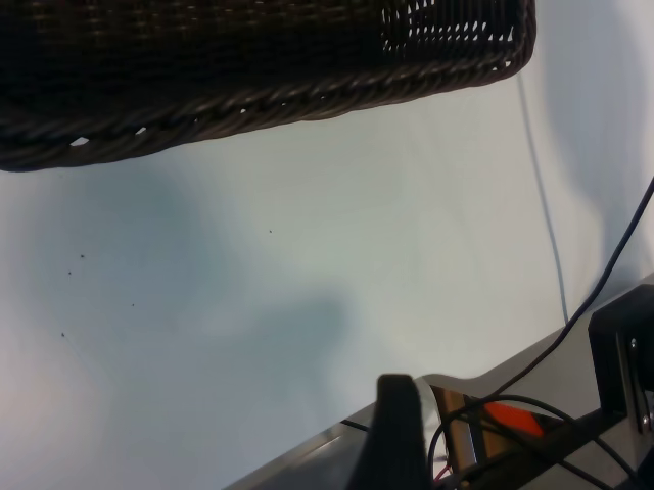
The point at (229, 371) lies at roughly 28.8 cm from the camera.
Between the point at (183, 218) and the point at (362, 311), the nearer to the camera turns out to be the point at (183, 218).
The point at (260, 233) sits 29.3 cm from the camera.
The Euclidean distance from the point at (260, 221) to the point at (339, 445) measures 27.5 cm.
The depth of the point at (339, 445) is 47.8 cm.
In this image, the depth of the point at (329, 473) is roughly 47.5 cm.
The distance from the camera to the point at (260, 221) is 29.3 cm.
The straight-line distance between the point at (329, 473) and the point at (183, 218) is 31.1 cm.
